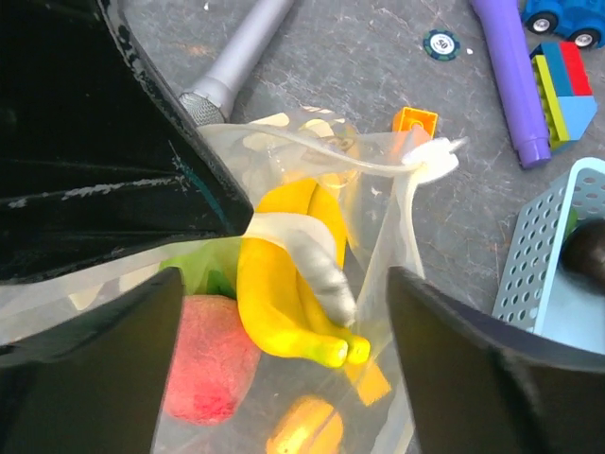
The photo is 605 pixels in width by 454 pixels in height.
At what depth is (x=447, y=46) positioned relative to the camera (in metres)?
0.443

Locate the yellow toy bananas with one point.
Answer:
(264, 303)

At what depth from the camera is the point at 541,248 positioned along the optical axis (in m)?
0.323

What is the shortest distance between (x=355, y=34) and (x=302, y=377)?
35.1cm

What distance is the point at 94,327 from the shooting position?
88 mm

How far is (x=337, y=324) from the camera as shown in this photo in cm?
20.8

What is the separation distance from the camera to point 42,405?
2.45 inches

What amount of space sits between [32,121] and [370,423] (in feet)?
1.070

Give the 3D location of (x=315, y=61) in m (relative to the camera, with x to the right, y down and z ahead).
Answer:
(0.013, -0.171, 0.423)

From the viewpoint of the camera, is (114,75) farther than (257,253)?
No

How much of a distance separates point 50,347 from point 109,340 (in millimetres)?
12

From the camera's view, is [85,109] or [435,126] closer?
[85,109]

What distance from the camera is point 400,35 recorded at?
44.5 cm

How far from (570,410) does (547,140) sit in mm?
410

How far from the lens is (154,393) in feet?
0.376

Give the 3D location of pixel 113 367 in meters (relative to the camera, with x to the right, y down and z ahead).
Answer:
(-0.042, 0.031, 0.088)

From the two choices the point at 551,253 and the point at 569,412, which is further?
the point at 551,253

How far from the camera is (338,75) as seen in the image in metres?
0.422
